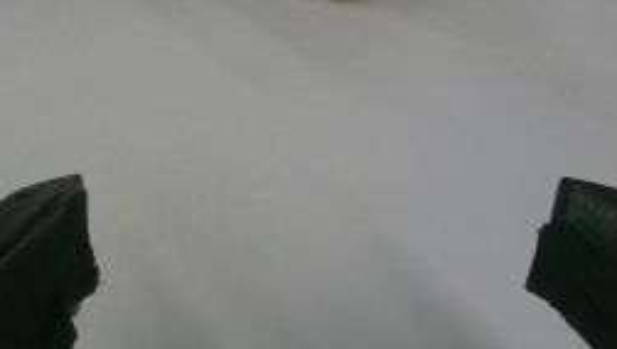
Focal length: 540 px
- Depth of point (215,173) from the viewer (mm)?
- 208 millimetres from the camera.
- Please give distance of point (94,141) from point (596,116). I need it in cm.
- Close to 22.9 centimetres.
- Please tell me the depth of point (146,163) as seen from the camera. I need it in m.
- I'd estimate 0.206 metres.
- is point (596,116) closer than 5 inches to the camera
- no
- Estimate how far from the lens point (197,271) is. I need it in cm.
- Depth: 17.9 centimetres.
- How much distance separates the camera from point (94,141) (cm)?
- The depth is 21.0 centimetres.
